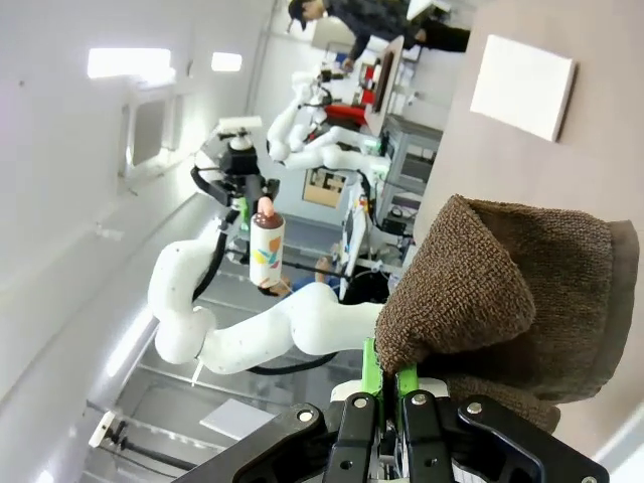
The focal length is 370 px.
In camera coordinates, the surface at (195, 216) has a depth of 4.4m.
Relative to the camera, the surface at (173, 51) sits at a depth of 2.7m.
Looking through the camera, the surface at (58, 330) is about 2.0m away.
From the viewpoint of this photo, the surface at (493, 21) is 0.6m away.
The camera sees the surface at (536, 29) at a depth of 0.4m.
